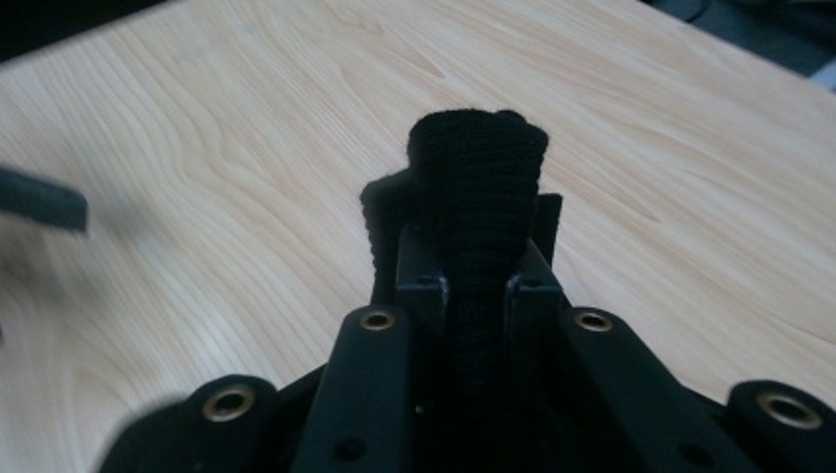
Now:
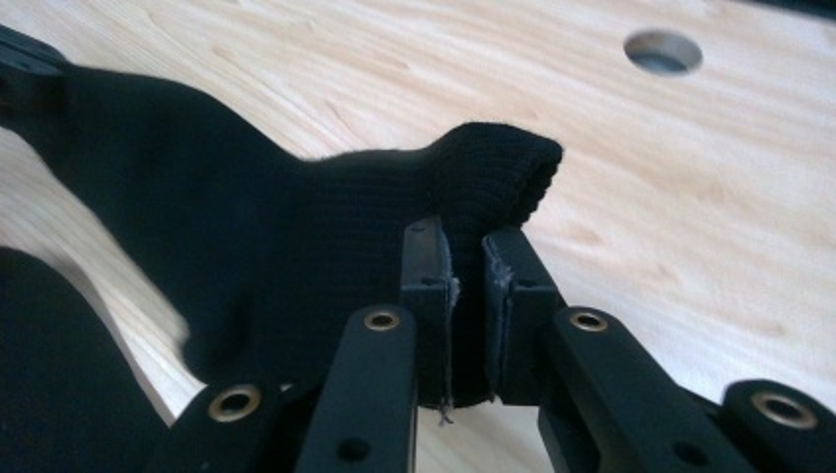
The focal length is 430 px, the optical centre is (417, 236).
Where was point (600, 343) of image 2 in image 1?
on the gripper
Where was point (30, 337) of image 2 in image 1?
out of view
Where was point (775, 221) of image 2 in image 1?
out of view
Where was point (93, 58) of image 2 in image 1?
[282, 116]
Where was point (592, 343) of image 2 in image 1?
on the gripper
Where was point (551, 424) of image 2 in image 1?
on the gripper
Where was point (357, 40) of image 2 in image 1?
[590, 164]
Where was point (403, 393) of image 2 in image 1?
on the gripper
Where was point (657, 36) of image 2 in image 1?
out of view
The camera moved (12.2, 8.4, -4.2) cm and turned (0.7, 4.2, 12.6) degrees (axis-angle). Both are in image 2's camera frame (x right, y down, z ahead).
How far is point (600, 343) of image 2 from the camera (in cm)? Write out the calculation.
Match in image 1: it moves with the camera, so can't triangulate
Depth by eye ≈ 6.4 cm
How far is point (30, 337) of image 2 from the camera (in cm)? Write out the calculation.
Match in image 1: out of view, so can't triangulate
Depth by eye ≈ 19.3 cm
